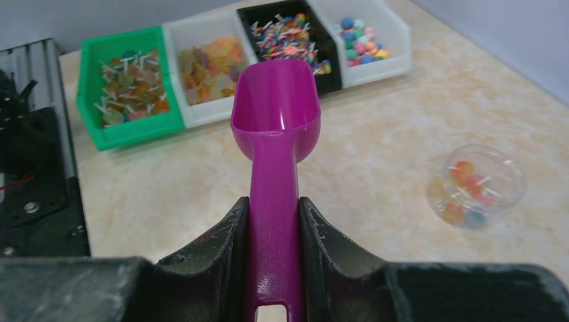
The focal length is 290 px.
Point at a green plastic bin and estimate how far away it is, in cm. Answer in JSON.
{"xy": [103, 48], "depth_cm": 45.0}
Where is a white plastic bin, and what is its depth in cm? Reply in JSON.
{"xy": [378, 67], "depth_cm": 45.2}
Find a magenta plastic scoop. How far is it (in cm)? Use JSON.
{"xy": [275, 117], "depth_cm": 21.8}
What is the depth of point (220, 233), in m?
0.095
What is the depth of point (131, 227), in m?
0.359
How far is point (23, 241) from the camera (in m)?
0.347
